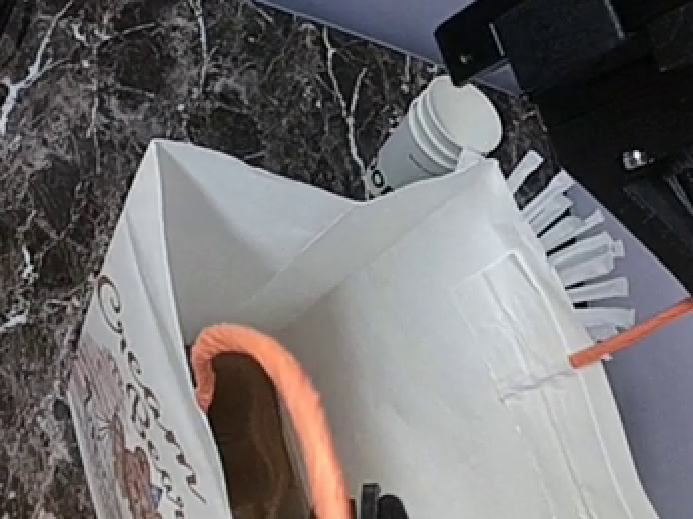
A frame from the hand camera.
### I'd like the distance from the camera to point (573, 355).
0.213 m.

### Between point (589, 47) and point (573, 355), how far is it?
0.126 m.

### How far is point (57, 357) from where the picture was taken?
0.501 m.

### distance camera point (37, 127)
0.565 m.

### Judging from the image, how far is point (57, 357) from point (7, 457)?
0.089 m.

